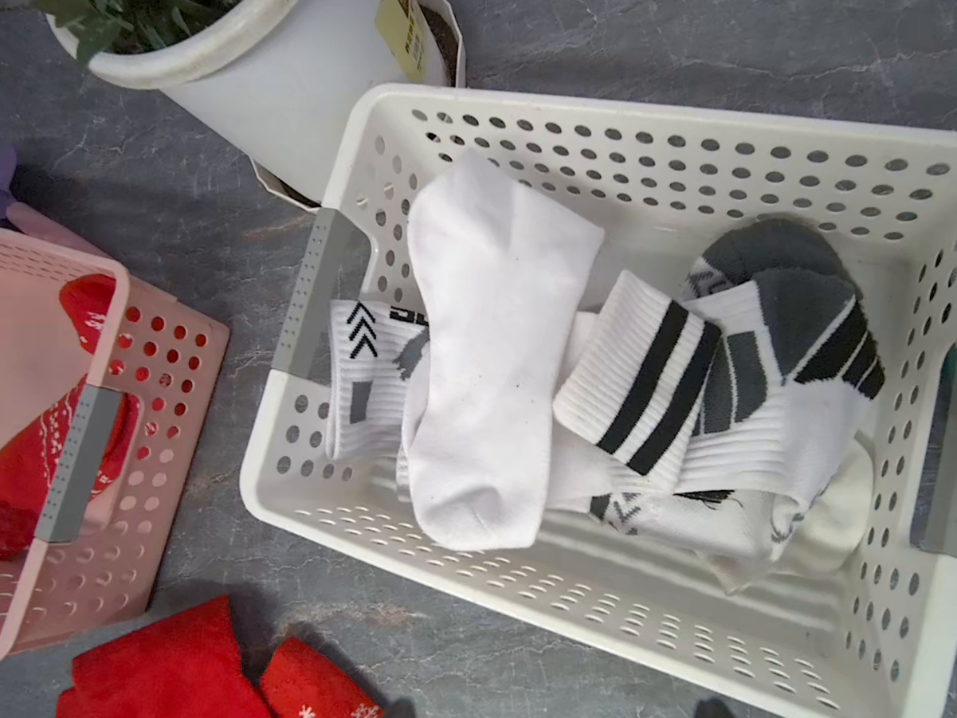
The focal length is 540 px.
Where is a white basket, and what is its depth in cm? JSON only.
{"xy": [837, 650], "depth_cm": 24.2}
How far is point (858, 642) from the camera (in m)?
0.222
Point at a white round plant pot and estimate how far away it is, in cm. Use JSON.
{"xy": [273, 72], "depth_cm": 24.3}
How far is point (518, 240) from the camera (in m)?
0.252
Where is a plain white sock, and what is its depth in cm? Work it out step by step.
Position in the image: (502, 249)
Edge pixels: (438, 543), (516, 183)
Size in the image = sqrt((516 - 438)^2 + (543 - 183)^2) = 368 px
Actual size: about 16.1 cm
Depth = focal length * actual size / size in the image = 540 * 16.1 / 368 = 23.6 cm
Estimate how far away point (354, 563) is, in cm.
32.6
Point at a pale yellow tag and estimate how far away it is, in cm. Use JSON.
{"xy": [401, 19], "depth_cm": 28.5}
